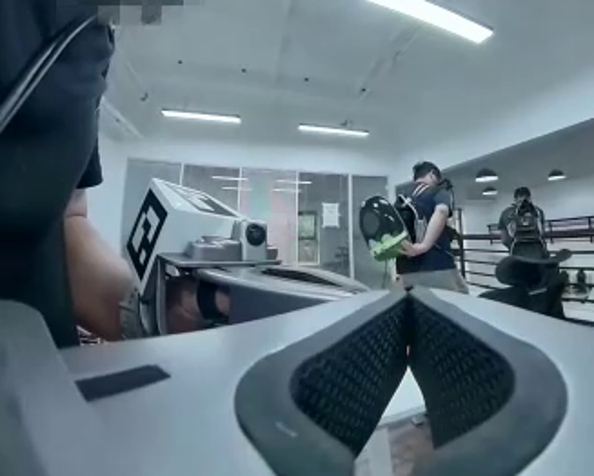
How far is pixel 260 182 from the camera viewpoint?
17.849 feet

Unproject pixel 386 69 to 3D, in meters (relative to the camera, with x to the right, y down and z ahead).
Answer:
(1.253, -2.612, 3.602)

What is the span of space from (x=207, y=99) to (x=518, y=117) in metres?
5.30

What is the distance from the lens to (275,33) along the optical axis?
3.12m

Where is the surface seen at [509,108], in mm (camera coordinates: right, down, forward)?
(2635, -1564, 2472)

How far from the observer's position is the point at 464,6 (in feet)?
6.05

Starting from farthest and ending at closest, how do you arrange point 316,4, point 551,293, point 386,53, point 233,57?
point 233,57, point 386,53, point 316,4, point 551,293

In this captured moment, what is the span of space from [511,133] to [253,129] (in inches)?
182.19

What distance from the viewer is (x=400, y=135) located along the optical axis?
5.44 metres

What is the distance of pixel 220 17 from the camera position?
2.89 metres

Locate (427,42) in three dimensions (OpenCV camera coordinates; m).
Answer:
(1.582, -2.568, 2.710)

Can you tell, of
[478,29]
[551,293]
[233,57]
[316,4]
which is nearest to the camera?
[551,293]

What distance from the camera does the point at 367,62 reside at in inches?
137.41

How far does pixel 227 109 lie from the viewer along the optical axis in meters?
5.10

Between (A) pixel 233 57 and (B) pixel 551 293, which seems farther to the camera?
(A) pixel 233 57

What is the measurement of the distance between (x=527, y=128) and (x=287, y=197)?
437.4 cm

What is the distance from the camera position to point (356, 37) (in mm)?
2926

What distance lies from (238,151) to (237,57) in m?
1.88

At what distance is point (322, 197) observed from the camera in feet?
18.55

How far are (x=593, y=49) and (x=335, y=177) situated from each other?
4.97m

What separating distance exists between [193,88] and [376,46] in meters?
3.43

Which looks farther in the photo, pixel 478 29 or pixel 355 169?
pixel 355 169
